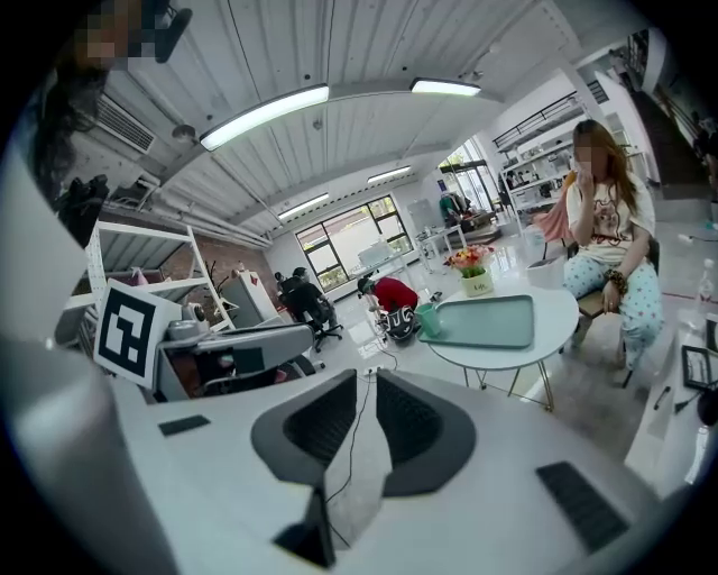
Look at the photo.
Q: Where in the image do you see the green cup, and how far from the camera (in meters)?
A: [429, 320], 0.5 m
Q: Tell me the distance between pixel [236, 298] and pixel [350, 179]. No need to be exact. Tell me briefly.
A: The vector from pixel [236, 298] to pixel [350, 179] has a length of 3.4 m.
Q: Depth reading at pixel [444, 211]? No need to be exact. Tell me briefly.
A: Pixel [444, 211] appears at a camera distance of 4.8 m.
